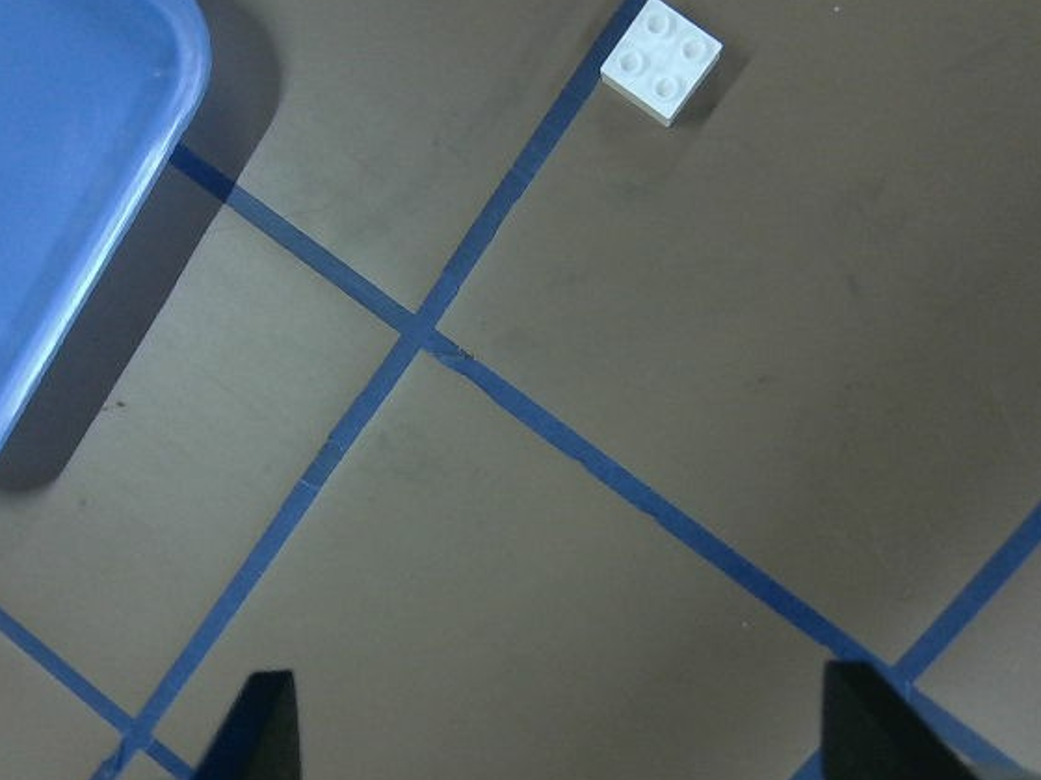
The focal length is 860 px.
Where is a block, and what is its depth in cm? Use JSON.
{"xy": [662, 58], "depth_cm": 31.4}
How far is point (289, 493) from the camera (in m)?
0.382
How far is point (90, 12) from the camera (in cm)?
37.2
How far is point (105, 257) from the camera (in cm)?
35.1
